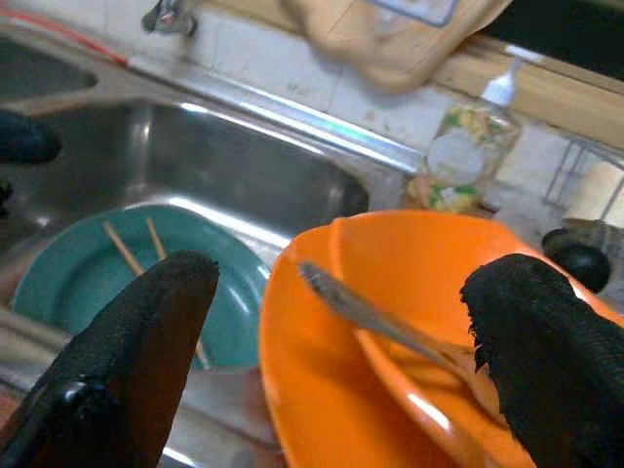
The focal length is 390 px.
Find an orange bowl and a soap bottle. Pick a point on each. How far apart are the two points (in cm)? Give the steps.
Orange bowl: at (408, 260), depth ≈ 25.0 cm
Soap bottle: at (478, 134), depth ≈ 40.9 cm
Difference across the image ≈ 16.5 cm
Depth difference = 40.9 - 25.0 = 15.9 cm
Total distance = √(difference across the image² + depth difference²) = √(16.5² + 15.9²) = 22.9 cm
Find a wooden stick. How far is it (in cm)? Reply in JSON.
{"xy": [157, 241], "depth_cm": 39.2}
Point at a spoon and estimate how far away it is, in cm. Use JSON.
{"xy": [455, 358], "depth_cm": 21.7}
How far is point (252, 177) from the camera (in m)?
0.543
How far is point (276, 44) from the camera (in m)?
0.560
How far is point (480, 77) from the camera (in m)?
0.513
